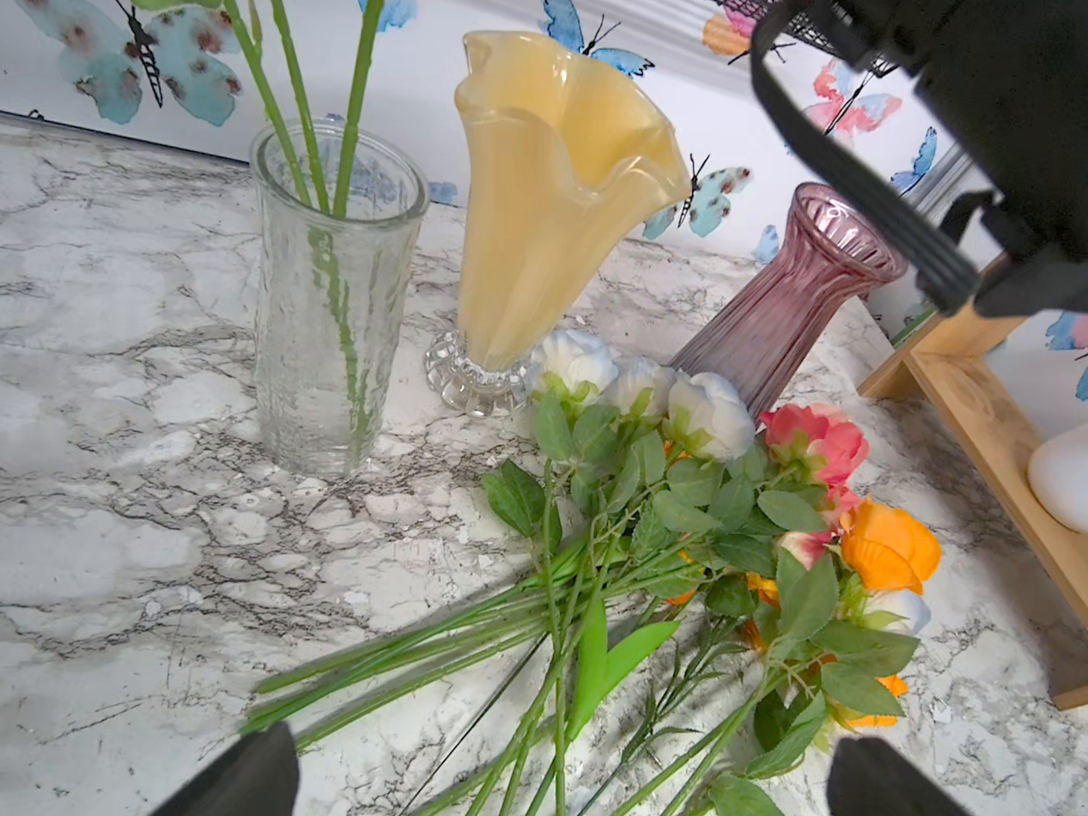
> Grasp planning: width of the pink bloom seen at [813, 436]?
0.054 m.
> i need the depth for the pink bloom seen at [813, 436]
0.471 m.
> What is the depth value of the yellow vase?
0.295 m.
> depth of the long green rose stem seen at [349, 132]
0.271 m.
